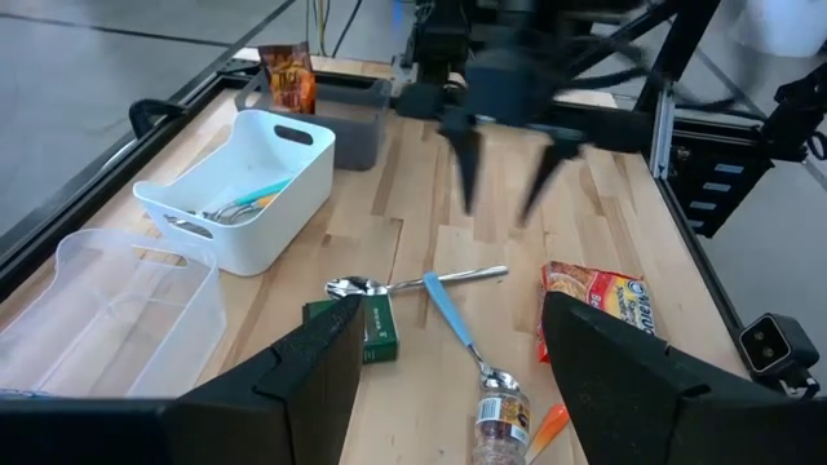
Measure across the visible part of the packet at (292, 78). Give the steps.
Real size ≈ 6.7 cm
Edge pixels: (269, 83), (313, 74)
Size in the image = √((313 - 269)² + (83 - 74)²) = 45 px
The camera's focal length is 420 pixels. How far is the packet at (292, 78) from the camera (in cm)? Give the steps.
Depth = focal length × real size / size in the image = 420 × 6.7 / 45 = 62.5 cm
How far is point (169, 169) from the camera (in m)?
0.563
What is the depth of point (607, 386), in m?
0.077
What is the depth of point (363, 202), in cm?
54.6
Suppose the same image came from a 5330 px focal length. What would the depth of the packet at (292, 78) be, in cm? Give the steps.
Depth = focal length × real size / size in the image = 5330 × 6.7 / 45 = 793.6 cm
